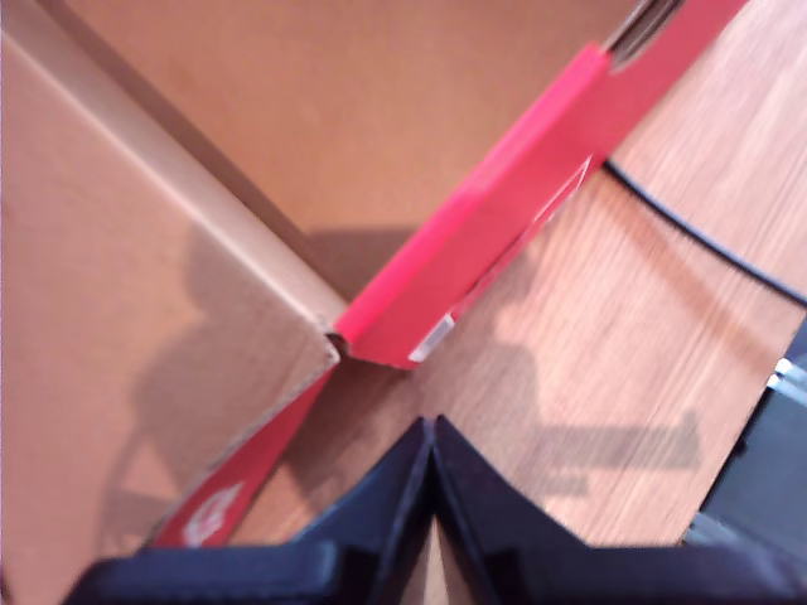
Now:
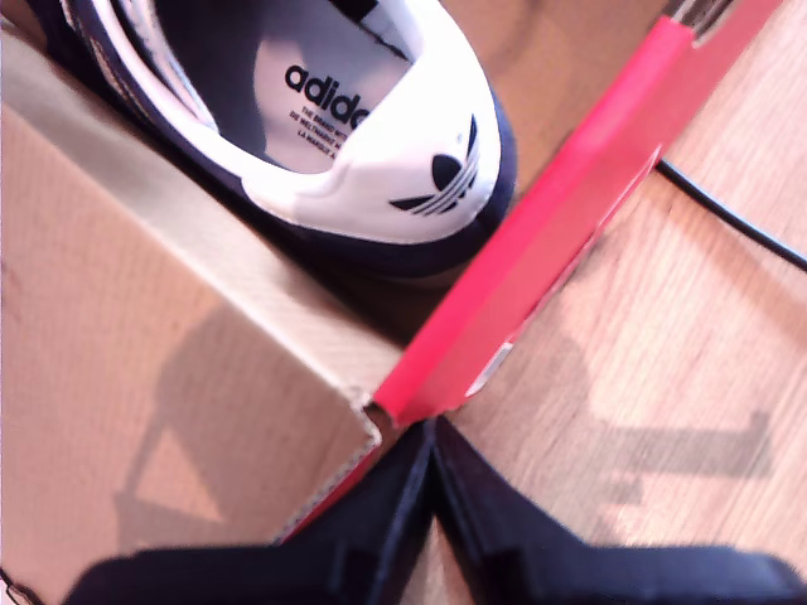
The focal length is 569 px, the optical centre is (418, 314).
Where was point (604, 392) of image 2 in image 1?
[529, 355]
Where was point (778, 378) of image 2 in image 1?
[675, 347]
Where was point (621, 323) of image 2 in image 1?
[547, 295]
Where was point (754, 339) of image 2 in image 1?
[657, 313]
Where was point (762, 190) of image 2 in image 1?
[670, 187]
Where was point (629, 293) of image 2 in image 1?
[555, 269]
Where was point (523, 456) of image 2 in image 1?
[456, 410]
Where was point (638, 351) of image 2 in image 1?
[560, 319]
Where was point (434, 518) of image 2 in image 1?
on the gripper
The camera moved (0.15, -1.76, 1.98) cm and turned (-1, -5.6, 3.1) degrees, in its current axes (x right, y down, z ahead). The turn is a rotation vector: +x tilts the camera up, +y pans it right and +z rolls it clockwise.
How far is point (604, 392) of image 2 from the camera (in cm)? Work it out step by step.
Same point in image 1: (529, 355)
Lens distortion: small
Corrected for the turn = (529, 355) rotated by (1, 5.6, -3.1) degrees = (590, 338)
Shift in y = 338 − 392 = -54 px
Pixels from centre = 338 − 314 = 24 px
Depth = (focal length × move down − pixels from centre × move ahead) / shift = (569 × (-1.76) − 24 × 1.98) / (-54) = (-1001.44 − 47.52) / (-54) = -1048.96 / (-54) = 19.4 cm
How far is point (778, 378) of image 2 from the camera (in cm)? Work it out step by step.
Same point in image 1: (675, 347)
Lens distortion: small
Corrected for the turn = (675, 347) rotated by (1, 5.6, -3.1) degrees = (746, 322)
Shift in y = 322 − 378 = -56 px
Pixels from centre = 322 − 314 = 8 px
Depth = (focal length × move down − pixels from centre × move ahead) / shift = (569 × (-1.76) − 8 × 1.98) / (-56) = (-1001.44 − 15.84) / (-56) = -1017.28 / (-56) = 18.2 cm
